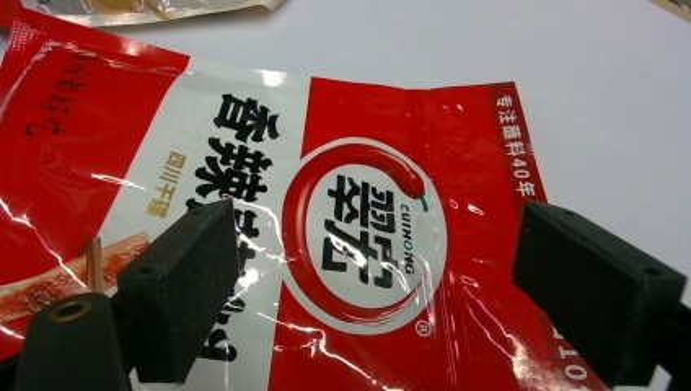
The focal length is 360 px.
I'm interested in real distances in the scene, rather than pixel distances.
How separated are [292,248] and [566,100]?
0.183 meters

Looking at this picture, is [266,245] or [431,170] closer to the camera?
[266,245]

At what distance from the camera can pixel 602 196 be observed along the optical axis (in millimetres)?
170

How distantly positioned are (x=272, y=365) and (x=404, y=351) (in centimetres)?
4.1

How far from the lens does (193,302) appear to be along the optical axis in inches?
2.74

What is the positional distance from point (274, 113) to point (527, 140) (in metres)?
0.113

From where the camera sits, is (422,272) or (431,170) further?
(431,170)

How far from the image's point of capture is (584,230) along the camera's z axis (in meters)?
0.078

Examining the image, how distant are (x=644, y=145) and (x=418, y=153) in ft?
0.455

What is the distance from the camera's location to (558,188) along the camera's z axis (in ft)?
0.550

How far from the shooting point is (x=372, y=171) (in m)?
0.150

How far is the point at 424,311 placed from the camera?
119mm

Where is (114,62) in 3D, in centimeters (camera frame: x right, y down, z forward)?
(-9.5, -5.5, 14.5)

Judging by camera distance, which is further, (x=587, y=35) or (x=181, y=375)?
(x=587, y=35)

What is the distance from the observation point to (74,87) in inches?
5.04

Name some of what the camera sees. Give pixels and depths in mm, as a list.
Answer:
- red pouch [326,212]: 136 mm

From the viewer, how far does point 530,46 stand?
22.7cm

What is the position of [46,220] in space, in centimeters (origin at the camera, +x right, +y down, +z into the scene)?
(-8.6, 0.7, 10.1)
